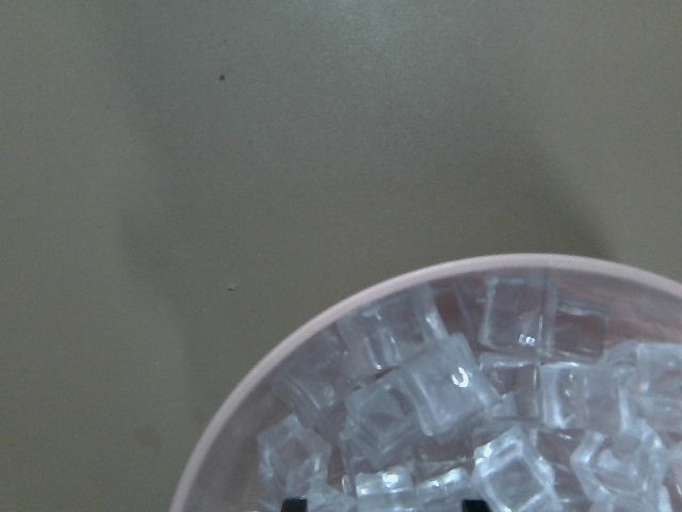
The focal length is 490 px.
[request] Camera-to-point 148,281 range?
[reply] 23.2 cm
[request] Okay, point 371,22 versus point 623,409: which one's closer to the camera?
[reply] Point 623,409
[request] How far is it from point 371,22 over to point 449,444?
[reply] 17.8 cm
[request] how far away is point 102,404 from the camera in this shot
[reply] 23.6 cm
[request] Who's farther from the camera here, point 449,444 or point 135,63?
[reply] Point 135,63
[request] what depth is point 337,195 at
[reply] 22.7 cm
